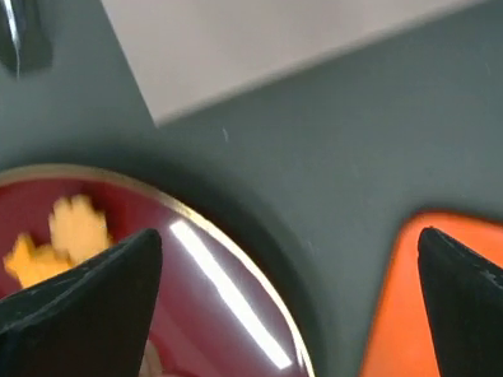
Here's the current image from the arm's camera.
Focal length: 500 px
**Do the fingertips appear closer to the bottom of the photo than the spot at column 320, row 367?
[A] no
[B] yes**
[A] no

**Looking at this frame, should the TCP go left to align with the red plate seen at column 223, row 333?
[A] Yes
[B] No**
[A] Yes

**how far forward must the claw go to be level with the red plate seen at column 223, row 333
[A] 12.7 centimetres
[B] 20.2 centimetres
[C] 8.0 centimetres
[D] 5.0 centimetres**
[D] 5.0 centimetres

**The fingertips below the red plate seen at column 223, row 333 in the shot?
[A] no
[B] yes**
[A] no

